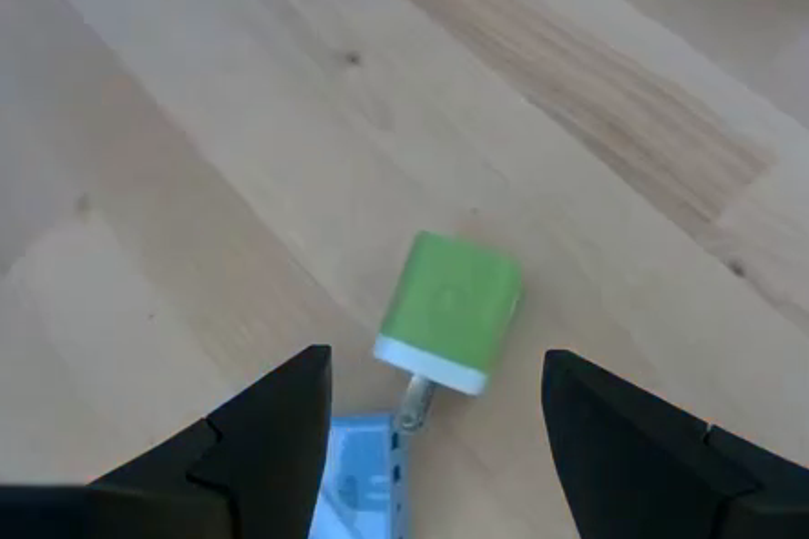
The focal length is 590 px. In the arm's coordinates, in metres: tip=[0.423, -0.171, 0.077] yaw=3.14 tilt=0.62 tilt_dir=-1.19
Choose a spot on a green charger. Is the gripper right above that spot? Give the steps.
Green charger: at (450, 312)
Where the gripper would land: (468, 382)
Offset right in the picture ~ -0.004 m
Offset up in the picture ~ 0.018 m
Picture right, in the arm's axes = (cos(yaw), sin(yaw)) = (cos(3.14), sin(3.14)) = (-1.000, 0.002)
Picture up, in the arm's axes = (-sin(yaw), cos(yaw)) = (-0.002, -1.000)
Move = offset right * picture right + offset up * picture up = -0.004 * (-1.000, 0.002) + 0.018 * (-0.002, -1.000) = (0.004, -0.018) m
Target = tip + move = (0.423, -0.171) + (0.004, -0.018) = (0.427, -0.189) m
Length of the move = sqrt(0.004**2 + (-0.018)**2) = 0.018 m
Lined up (within 0.02 m)? 0.018 < 0.02, so yes
